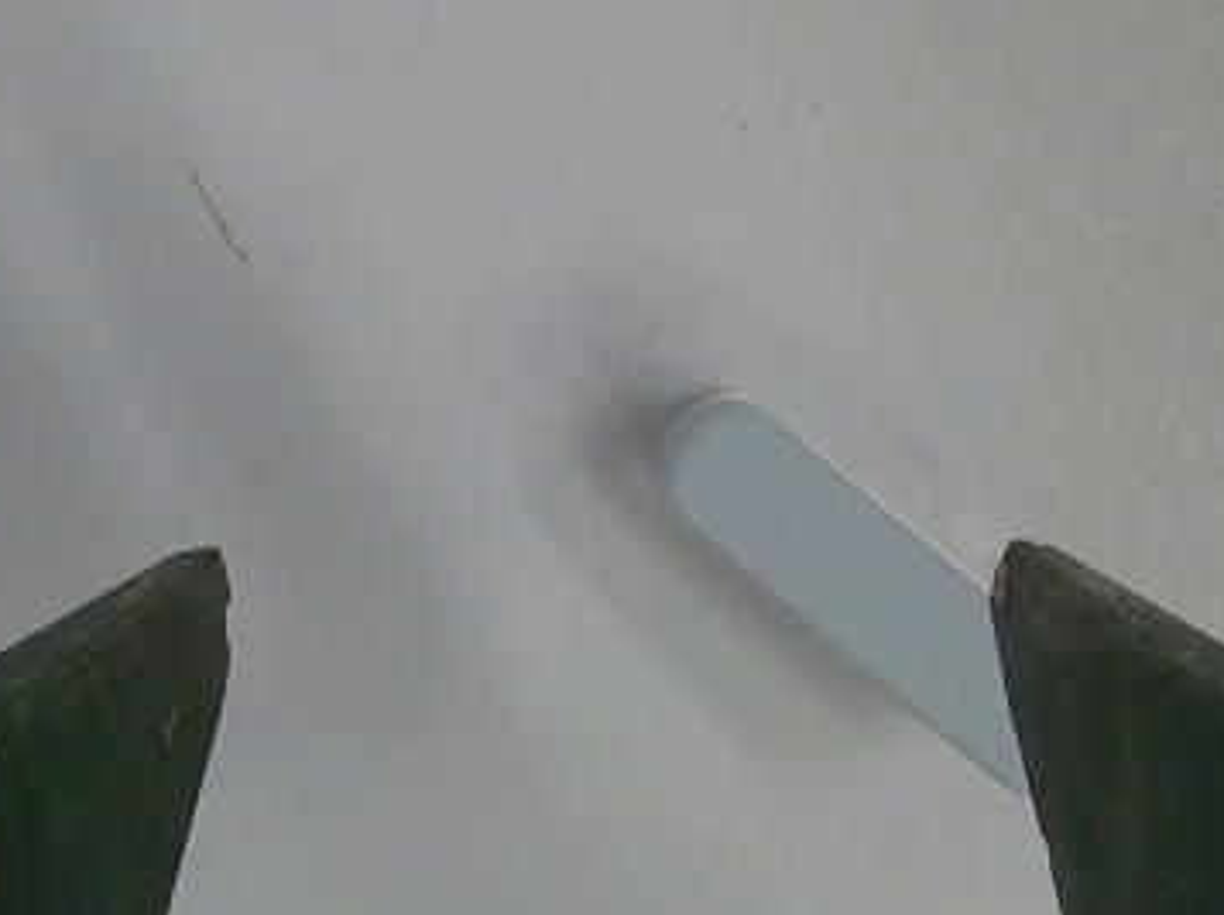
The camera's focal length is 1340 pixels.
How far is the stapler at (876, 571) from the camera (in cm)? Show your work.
Physical span ≈ 2.8 cm
Endpoints: (824, 635), (911, 530)
Span in pixels = √((911 − 824)² + (635 − 530)²) = 136 px
Depth = focal length × physical span / span in pixels = 1340 × 2.8 / 136 = 27.6 cm
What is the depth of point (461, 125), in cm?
30.1
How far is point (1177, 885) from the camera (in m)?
0.10
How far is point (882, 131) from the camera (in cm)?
30.1
